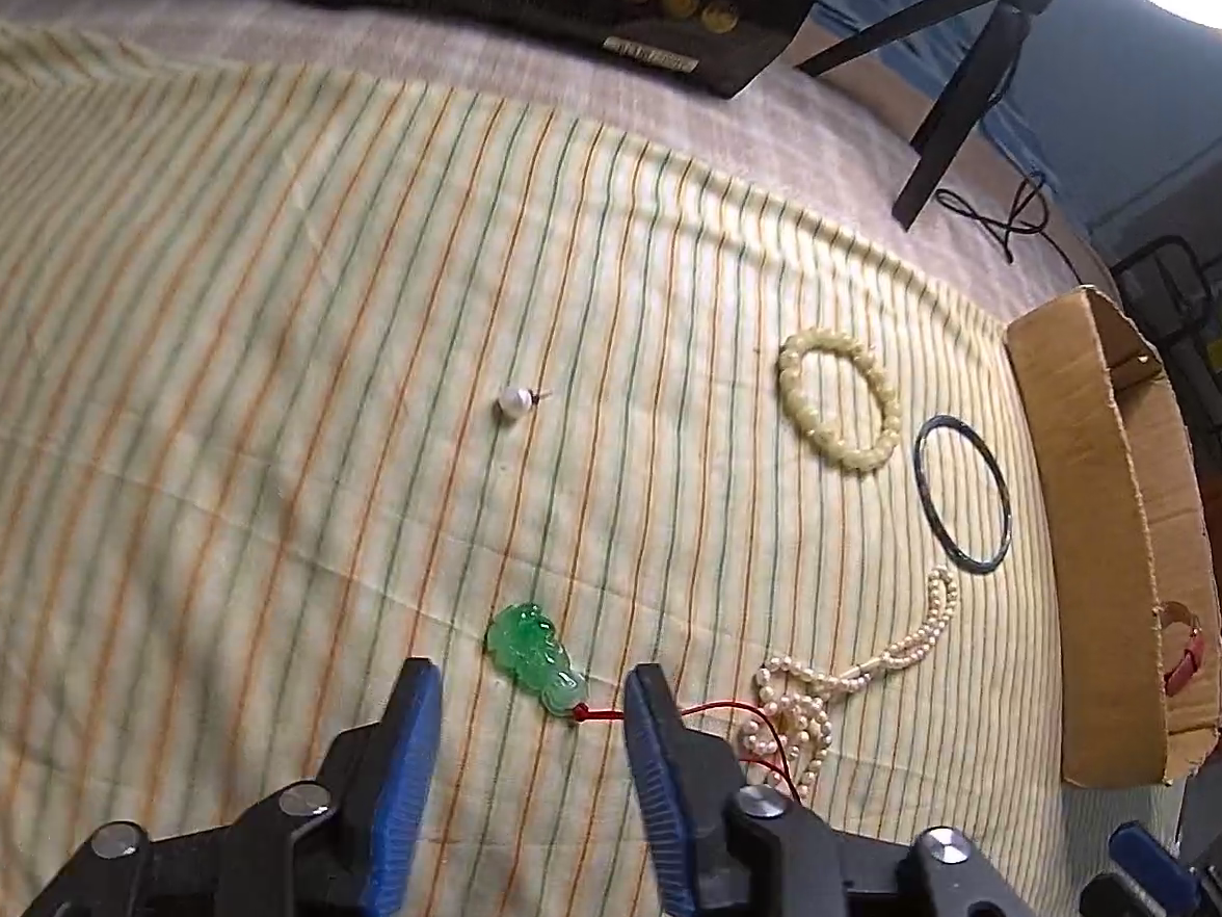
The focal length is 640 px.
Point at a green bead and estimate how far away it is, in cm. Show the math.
Pixel: (521, 642)
Edge pixels: (500, 613), (574, 707)
Size in pixels = sqrt((574 - 500)**2 + (707 - 613)**2) = 120 px
True size ~ 3.1 cm
Distance from the camera = focal length * true size / size in pixels = 640 * 3.1 / 120 = 16.5 cm
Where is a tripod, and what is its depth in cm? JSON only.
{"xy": [965, 111], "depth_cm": 23.0}
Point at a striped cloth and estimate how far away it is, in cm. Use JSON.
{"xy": [99, 444], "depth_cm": 13.6}
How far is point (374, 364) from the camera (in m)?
0.165
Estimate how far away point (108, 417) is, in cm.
13.8
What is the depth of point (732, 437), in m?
0.196
